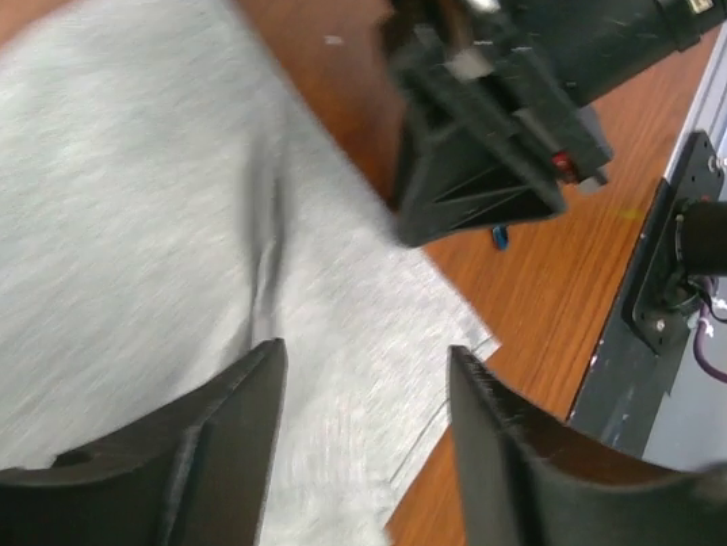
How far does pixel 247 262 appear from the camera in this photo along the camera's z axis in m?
0.220

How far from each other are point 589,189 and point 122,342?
177 millimetres

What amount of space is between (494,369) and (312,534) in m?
0.140

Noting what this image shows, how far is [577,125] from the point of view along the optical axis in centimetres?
15.7

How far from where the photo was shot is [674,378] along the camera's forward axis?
45.0cm

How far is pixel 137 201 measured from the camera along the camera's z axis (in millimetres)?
195

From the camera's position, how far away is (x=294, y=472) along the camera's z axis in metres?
0.238

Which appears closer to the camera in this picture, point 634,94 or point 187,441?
point 187,441

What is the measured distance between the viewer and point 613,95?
0.379 meters

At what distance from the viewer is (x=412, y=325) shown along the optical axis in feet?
0.899

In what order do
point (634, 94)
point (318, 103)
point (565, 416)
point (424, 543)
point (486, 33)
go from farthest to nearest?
point (634, 94) > point (565, 416) > point (424, 543) > point (318, 103) > point (486, 33)

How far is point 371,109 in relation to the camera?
0.252m

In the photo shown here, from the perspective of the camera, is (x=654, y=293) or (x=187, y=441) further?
(x=654, y=293)

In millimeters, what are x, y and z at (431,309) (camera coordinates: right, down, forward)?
(36, 19, 281)

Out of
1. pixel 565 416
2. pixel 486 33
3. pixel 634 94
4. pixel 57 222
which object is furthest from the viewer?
pixel 634 94

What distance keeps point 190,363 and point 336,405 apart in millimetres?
73

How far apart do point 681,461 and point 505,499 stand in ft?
1.639

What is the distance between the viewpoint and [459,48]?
0.435 ft

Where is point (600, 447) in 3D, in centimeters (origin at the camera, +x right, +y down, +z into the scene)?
(3.6, 2.7, 7.8)

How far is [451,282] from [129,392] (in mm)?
168

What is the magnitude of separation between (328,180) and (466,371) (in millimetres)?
145

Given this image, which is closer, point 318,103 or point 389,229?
point 318,103

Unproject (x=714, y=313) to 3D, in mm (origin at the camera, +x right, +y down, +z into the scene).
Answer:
(335, 39, 482)
